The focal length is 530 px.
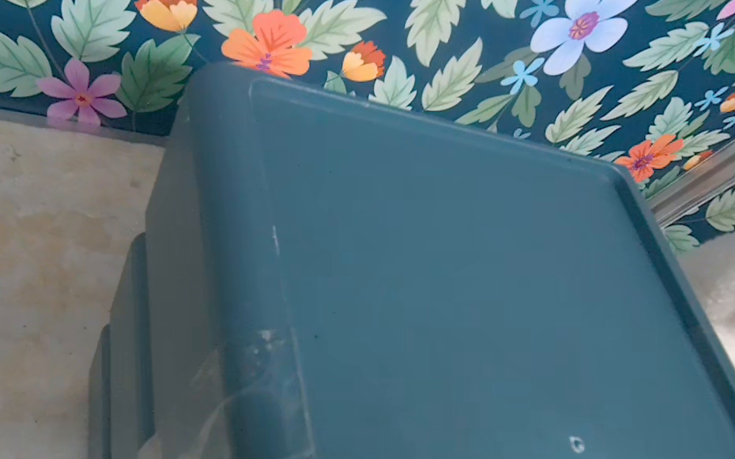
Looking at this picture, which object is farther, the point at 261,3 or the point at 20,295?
the point at 261,3

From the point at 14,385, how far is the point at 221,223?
22.0 centimetres

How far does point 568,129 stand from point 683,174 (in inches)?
9.33

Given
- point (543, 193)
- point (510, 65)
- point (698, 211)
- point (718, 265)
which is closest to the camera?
point (543, 193)

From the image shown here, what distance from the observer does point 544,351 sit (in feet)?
0.505

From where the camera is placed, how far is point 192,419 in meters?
0.105

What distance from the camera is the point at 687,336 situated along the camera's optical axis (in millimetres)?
195

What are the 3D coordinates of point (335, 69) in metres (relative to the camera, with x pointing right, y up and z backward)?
(-0.030, 0.120, -0.441)

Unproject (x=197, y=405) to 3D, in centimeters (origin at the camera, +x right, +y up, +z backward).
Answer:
(-3.5, -3.4, -10.4)

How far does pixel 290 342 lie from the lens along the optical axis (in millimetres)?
102

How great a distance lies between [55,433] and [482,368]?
0.233m

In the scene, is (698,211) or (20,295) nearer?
(20,295)

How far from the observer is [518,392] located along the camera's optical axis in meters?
0.140

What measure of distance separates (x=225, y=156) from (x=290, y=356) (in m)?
0.051

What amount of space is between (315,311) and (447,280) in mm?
44

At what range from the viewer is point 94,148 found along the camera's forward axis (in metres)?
0.360

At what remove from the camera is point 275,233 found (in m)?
0.119

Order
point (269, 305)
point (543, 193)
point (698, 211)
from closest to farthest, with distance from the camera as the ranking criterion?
point (269, 305) → point (543, 193) → point (698, 211)

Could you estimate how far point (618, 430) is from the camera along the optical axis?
153mm

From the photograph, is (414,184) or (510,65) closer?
(414,184)

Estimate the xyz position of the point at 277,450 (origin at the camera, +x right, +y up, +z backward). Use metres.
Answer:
(-0.016, -0.035, -0.087)

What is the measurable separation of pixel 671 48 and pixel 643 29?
1.95 inches

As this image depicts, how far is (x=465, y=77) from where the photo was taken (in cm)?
49.3
